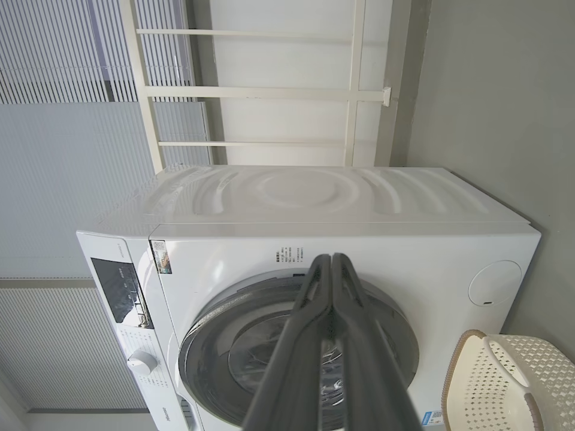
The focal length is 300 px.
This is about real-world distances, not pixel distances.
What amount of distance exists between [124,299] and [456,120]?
2.878ft

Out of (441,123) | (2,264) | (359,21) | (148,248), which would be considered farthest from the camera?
(2,264)

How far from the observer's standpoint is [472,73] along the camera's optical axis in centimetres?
68.1

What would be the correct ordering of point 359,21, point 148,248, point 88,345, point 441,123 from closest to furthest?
point 148,248
point 441,123
point 359,21
point 88,345

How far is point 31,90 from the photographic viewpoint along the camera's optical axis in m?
1.189

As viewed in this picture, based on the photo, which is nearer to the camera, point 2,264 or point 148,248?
point 148,248

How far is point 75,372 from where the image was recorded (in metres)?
1.852

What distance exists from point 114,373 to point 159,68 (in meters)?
1.750

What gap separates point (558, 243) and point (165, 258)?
642mm

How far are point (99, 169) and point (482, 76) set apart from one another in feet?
4.643

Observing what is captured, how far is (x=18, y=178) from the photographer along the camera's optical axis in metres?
1.330

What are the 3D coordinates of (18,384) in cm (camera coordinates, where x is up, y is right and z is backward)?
(-104.9, -166.8, -192.2)

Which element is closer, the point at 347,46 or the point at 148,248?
the point at 148,248

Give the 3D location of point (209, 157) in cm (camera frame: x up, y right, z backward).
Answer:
(23.5, -31.3, -122.8)

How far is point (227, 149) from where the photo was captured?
1.222 m

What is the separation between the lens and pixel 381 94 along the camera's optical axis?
1.089 meters

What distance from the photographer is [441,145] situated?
843 millimetres

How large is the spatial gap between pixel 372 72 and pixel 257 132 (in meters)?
0.513

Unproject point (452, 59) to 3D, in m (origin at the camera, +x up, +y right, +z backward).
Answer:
(0.445, 0.466, -0.774)

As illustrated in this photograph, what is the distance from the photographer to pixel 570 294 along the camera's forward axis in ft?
1.391

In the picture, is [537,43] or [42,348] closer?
[537,43]

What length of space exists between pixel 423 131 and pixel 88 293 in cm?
174.6

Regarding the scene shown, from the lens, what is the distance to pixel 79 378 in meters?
1.876
